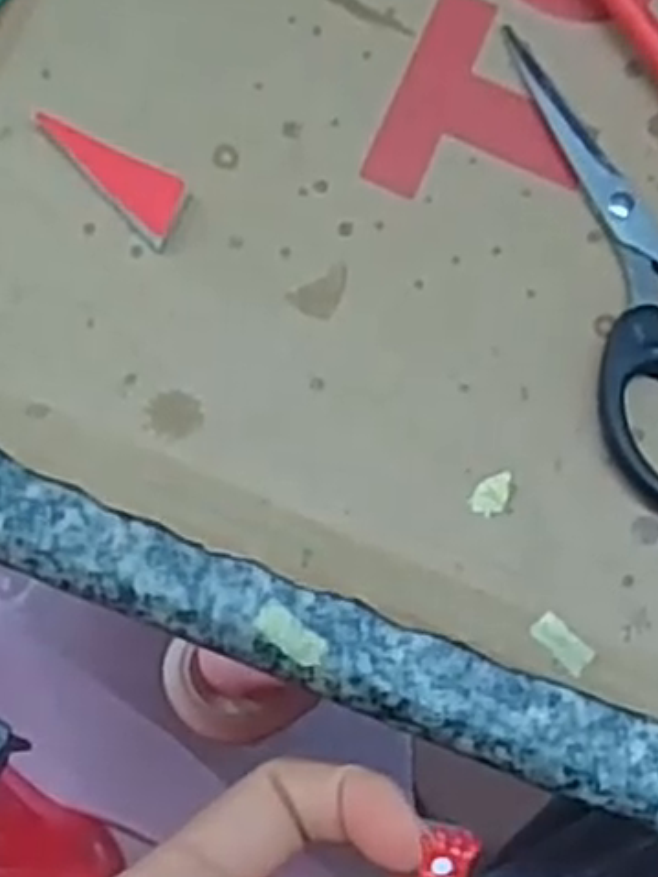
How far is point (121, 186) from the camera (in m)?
0.295
